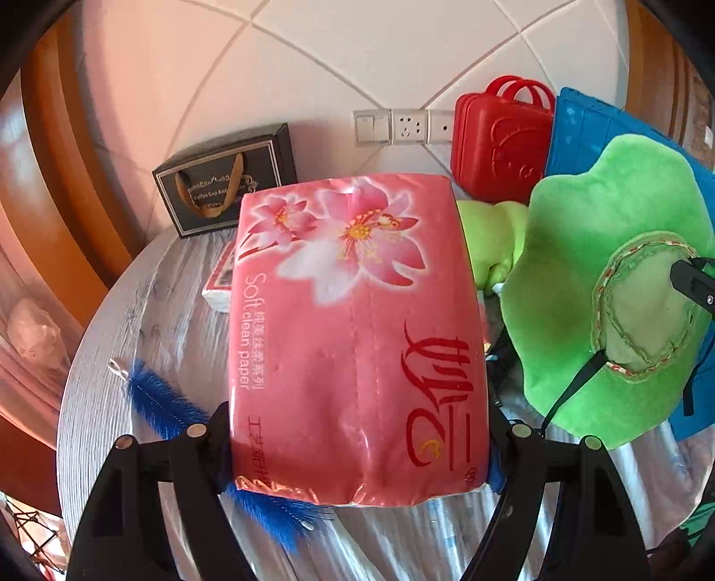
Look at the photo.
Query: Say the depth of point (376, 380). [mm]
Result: About 71 mm
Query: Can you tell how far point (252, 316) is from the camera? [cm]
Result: About 8.0 cm
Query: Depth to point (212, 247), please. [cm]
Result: About 47.7 cm
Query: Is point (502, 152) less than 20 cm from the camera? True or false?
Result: False
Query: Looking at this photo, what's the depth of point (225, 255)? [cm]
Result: About 37.1 cm
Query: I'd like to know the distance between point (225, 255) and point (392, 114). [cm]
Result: About 43.9 cm
